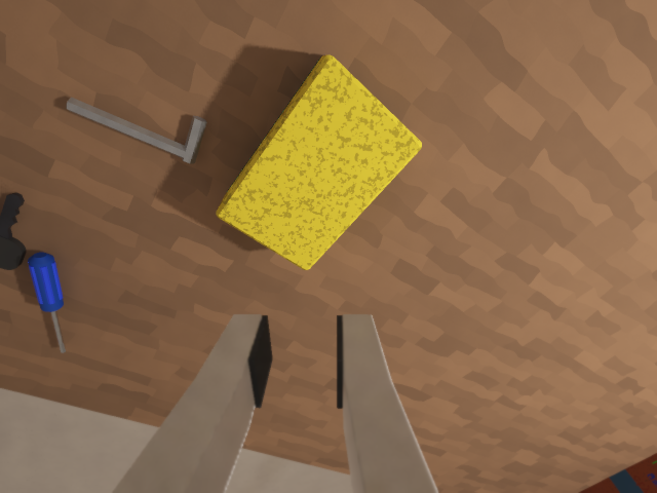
lens-to-screwdriver at x=47, y=288 distance (cm) = 20.8
estimated depth of point x=208, y=66 (cm) = 16.3
the hex key at x=144, y=134 distance from lens (cm) = 17.1
the sponge at x=318, y=166 range from camera (cm) = 16.1
